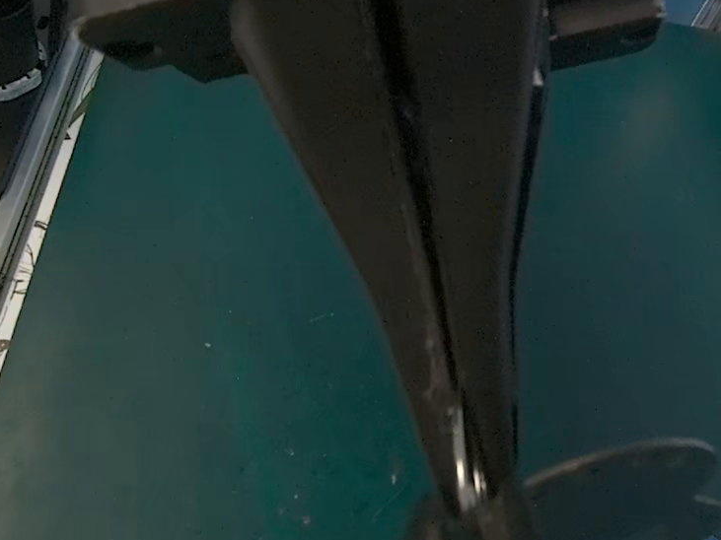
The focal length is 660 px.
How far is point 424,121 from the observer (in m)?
0.105

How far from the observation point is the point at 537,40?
3.98 inches

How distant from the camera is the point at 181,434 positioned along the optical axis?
380mm

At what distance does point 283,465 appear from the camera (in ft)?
1.247

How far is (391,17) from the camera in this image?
0.110 m

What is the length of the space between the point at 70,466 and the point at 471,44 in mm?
325

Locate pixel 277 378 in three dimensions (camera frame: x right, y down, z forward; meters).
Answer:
(-0.044, 0.054, 0.407)

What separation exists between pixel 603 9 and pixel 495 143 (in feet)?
0.145

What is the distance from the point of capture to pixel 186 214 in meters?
0.459

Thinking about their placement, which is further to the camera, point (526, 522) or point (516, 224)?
point (516, 224)

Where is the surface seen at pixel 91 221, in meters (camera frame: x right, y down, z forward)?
(-0.164, -0.033, 0.443)

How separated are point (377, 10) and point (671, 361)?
1.417 ft

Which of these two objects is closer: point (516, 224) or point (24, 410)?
point (516, 224)

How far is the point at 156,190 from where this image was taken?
18.33 inches

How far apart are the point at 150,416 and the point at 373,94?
0.309 metres

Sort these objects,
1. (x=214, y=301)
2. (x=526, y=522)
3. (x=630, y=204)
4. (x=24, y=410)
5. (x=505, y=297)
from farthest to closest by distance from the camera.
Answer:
(x=630, y=204), (x=214, y=301), (x=24, y=410), (x=505, y=297), (x=526, y=522)

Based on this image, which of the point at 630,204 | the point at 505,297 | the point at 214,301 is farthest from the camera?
the point at 630,204

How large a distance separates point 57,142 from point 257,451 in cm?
24.7

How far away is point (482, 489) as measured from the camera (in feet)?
0.353

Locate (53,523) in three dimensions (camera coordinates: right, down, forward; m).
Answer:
(-0.135, 0.103, 0.348)

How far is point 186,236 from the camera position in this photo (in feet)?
1.476
